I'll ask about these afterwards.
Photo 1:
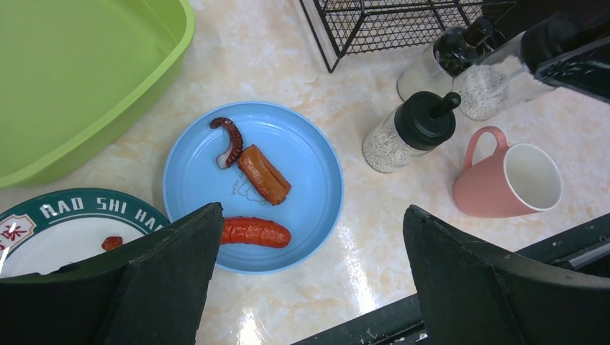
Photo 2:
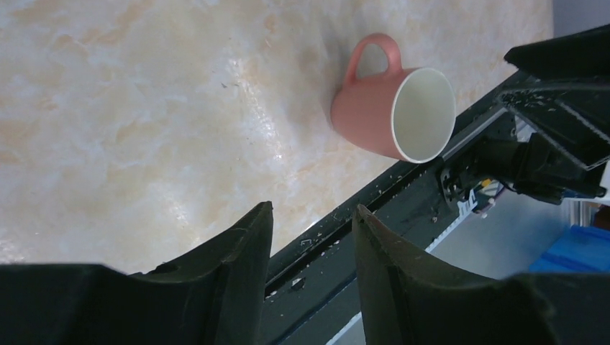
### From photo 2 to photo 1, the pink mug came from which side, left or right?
left

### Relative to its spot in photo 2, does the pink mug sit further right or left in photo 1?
right

